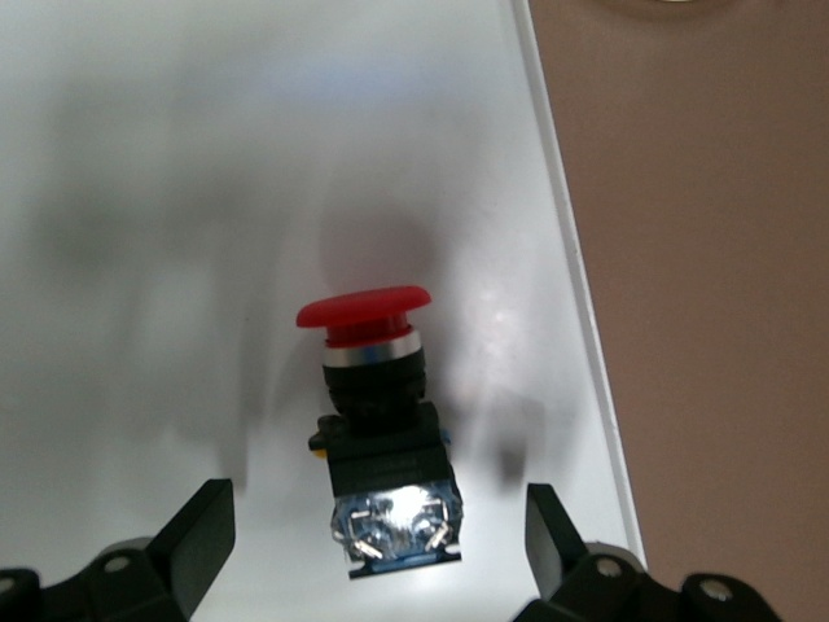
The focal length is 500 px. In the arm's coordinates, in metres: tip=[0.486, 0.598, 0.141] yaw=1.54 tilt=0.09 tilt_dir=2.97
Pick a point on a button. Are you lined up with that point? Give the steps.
Button: pixel (376, 428)
Spot straight below the gripper: (384, 495)
Offset right in the picture ≈ -0.001 m
Offset up in the picture ≈ 0.028 m
Picture right, in the arm's axes = (cos(yaw), sin(yaw)) = (cos(1.54), sin(1.54)) = (0.031, 1.000)
Picture up, in the arm's axes = (-sin(yaw), cos(yaw)) = (-1.000, 0.031)
Move = offset right × picture right + offset up × picture up = -0.001 × (0.031, 1.000) + 0.028 × (-1.000, 0.031) = (-0.028, 0.000) m
New position = tip + move = (0.486, 0.598) + (-0.028, 0.000) = (0.458, 0.598) m
Length of the move = √((-0.028)² + 0.000²) = 0.028 m
Lined up (within 0.02 m)? 0.028 ≥ 0.02, so no
